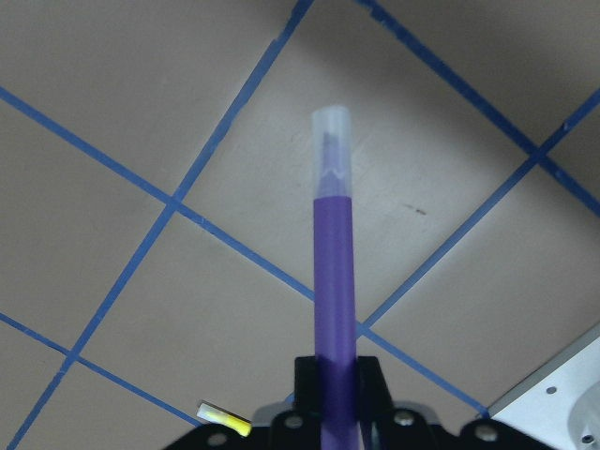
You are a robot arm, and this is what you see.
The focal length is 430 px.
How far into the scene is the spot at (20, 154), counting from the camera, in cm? roughly 40.5 cm
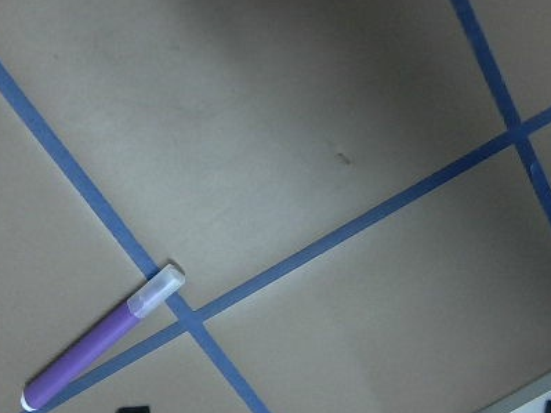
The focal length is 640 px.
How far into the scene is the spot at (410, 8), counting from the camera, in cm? roughly 35.6 cm
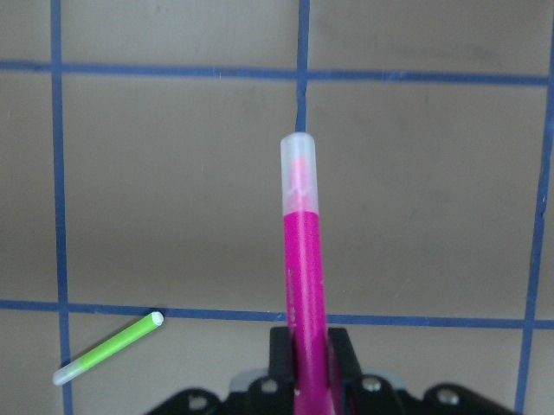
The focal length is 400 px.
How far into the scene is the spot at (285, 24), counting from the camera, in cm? roughly 38.2 cm
